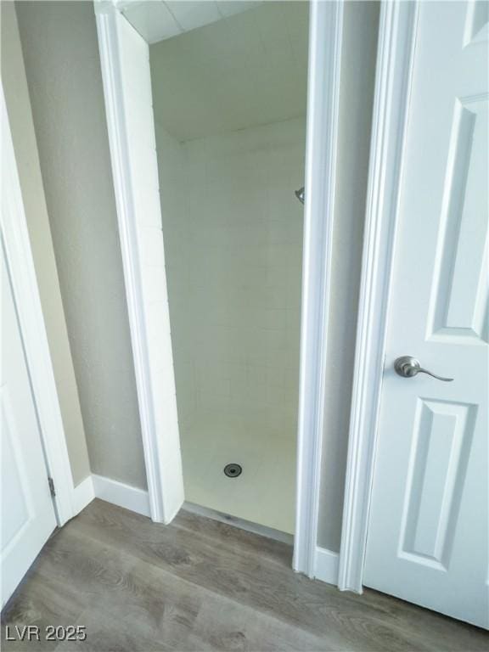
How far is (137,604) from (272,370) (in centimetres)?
144

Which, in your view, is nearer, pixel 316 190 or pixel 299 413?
pixel 316 190

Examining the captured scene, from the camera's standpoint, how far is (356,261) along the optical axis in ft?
2.63

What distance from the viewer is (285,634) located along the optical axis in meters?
0.92

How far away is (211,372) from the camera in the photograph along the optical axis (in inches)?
89.9

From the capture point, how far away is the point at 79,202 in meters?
1.11

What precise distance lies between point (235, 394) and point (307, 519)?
4.16 ft

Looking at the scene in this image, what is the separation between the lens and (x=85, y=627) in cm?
95

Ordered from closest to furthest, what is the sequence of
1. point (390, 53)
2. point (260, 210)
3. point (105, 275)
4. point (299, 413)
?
1. point (390, 53)
2. point (299, 413)
3. point (105, 275)
4. point (260, 210)

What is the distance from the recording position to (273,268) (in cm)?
194

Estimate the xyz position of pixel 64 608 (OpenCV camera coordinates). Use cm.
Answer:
(-67, 105, 101)

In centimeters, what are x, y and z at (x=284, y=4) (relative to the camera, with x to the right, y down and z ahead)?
(14, -115, 96)

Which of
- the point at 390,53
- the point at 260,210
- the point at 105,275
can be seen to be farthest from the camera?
the point at 260,210

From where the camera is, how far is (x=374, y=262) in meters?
0.77

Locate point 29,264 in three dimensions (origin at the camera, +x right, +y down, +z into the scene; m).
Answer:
(-0.88, -0.25, 1.10)

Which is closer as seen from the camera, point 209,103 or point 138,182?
point 138,182

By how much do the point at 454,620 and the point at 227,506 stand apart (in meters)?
1.05

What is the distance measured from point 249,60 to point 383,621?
2.33 m

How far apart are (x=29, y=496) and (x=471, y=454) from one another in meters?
1.67

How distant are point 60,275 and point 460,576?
193 centimetres

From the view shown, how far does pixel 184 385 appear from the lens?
2.23 m

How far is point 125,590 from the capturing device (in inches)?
41.8
